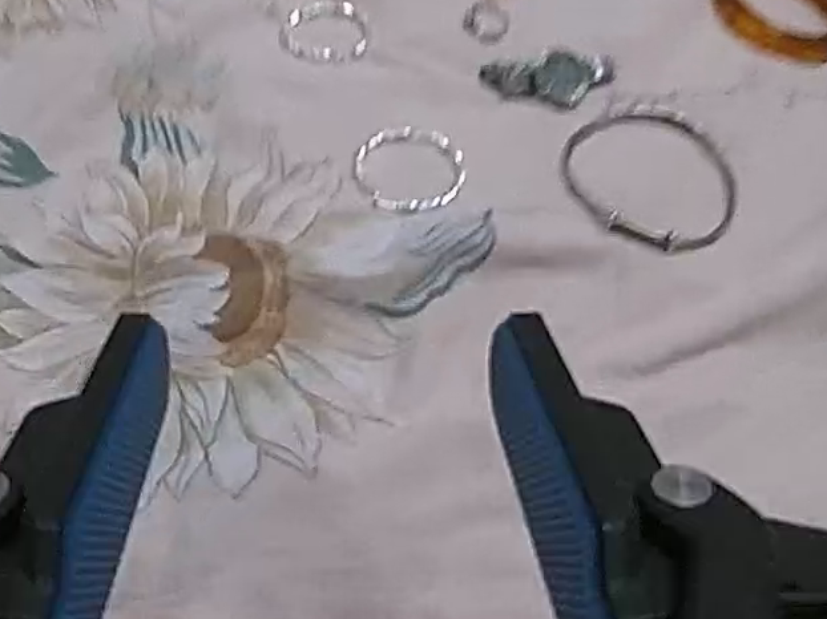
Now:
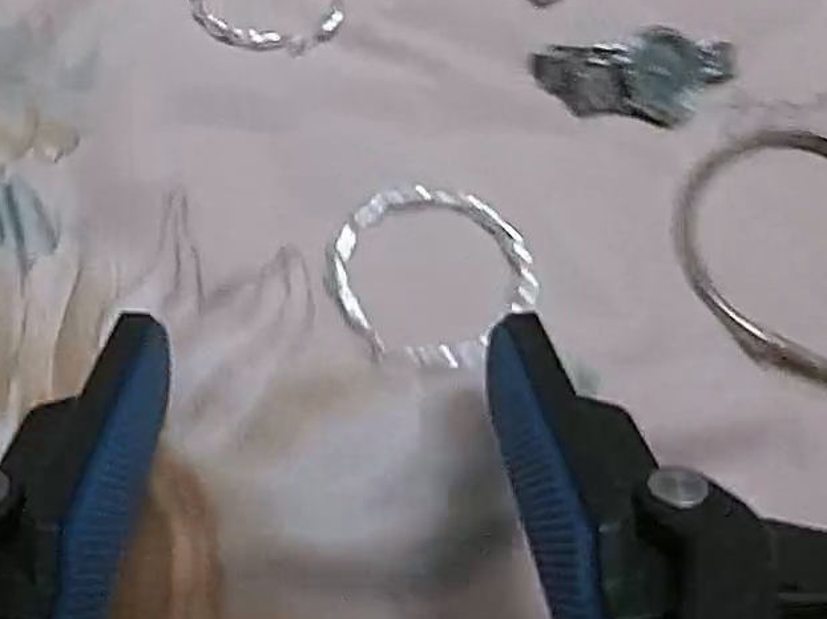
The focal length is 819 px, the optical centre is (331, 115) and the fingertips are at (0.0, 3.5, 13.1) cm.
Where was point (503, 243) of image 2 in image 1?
[451, 157]
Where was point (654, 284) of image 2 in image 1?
[542, 185]
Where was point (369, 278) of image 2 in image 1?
[374, 170]
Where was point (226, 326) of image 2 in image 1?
[295, 186]
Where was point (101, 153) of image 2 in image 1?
[228, 109]
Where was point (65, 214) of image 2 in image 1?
[207, 138]
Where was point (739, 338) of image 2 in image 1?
[595, 217]
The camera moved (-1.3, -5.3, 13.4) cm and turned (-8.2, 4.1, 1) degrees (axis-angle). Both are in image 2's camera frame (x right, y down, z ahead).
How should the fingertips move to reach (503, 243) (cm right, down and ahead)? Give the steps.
Match in image 1: (451, 157)
Lens distortion: small
With the camera's turn undone = (451, 157) rotated by (8.2, -4.1, -1) degrees = (392, 38)
Shift in y = 38 - 243 = -205 px
Pixels from centre = 38 - 115 = -77 px
Depth = (focal length * move down - pixels from centre * move ahead) / shift = (819 * (-5.3) - (-77) * 13.4) / (-205) = (-4340.7 - (-1031.8)) / (-205) = -3308.9 / (-205) = 16.1 cm
Right of the camera = (x - centre x) * depth / focal length = (503 - 331) * 16.1 / 819 = 3.4 cm
Down from the camera = (y - centre y) * depth / focal length = (243 - 115) * 16.1 / 819 = 2.5 cm
From the fingertips = (right, down, depth) - fingertips = (3.4, 2.5, 16.1) - (0.0, 3.5, 13.1) = (3.4, -1.0, 3.0) cm
If I closed now, would that point be between the fingertips? no
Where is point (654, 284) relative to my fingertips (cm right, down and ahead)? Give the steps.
Match in image 1: (542, 185)
Lens distortion: large, but it mostly cancels out here
With the camera's turn undone = (542, 185) rotated by (8.2, -4.1, -1) degrees = (480, 64)
Shift in y = 64 - 284 = -220 px
Pixels from centre = 64 - 115 = -51 px
Depth = (focal length * move down - pixels from centre * move ahead) / shift = (819 * (-5.3) - (-51) * 13.4) / (-220) = (-4340.7 - (-683.4)) / (-220) = -3657.3 / (-220) = 16.6 cm
Right of the camera ≈ 7.1 cm
Down from the camera ≈ 3.7 cm
From the fingertips = (right, down, depth) - fingertips = (7.1, 3.7, 16.6) - (0.0, 3.5, 13.1) = (7.1, 0.2, 3.5) cm
If I closed now, would that point be between the fingertips? no
